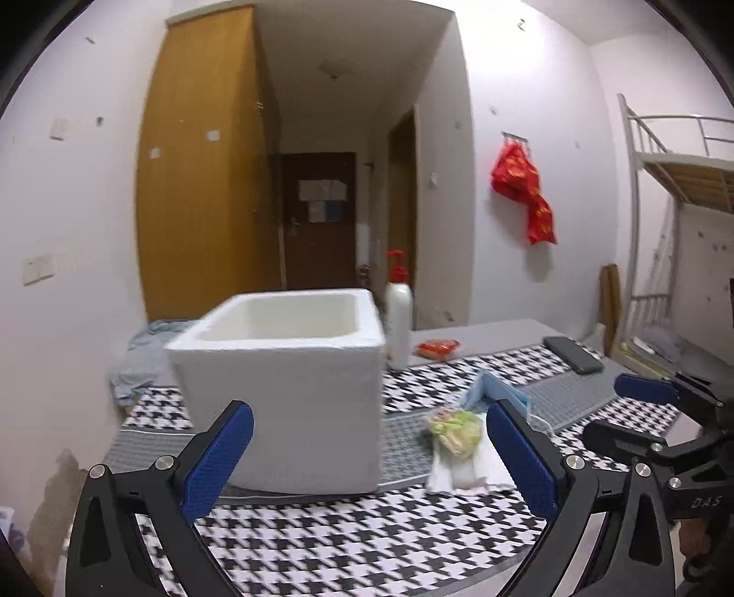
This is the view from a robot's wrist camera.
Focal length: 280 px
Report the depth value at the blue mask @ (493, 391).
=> 0.369 m
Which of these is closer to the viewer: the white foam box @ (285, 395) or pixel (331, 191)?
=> the white foam box @ (285, 395)
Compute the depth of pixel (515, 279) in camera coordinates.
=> 1.536 m
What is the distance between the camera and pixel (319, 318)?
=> 0.347 m
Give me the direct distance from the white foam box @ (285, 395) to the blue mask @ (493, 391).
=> 0.299 m
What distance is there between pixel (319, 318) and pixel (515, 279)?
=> 1.538 m
